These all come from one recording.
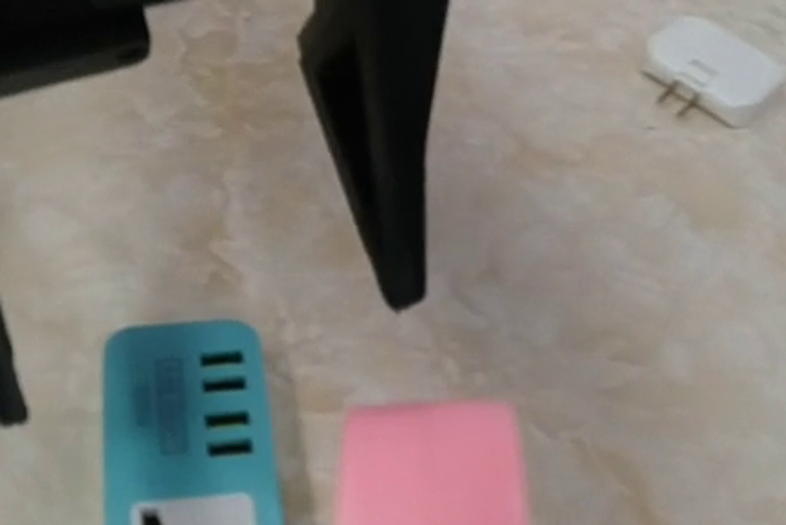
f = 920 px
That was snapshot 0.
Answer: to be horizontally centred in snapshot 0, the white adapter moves left.
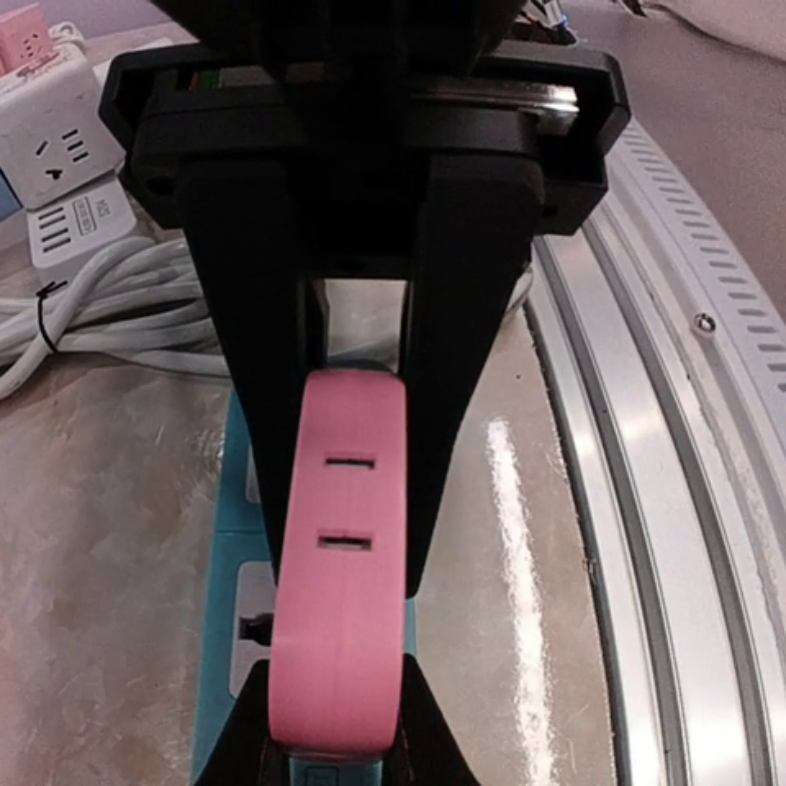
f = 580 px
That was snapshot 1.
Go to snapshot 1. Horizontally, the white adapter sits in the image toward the left.
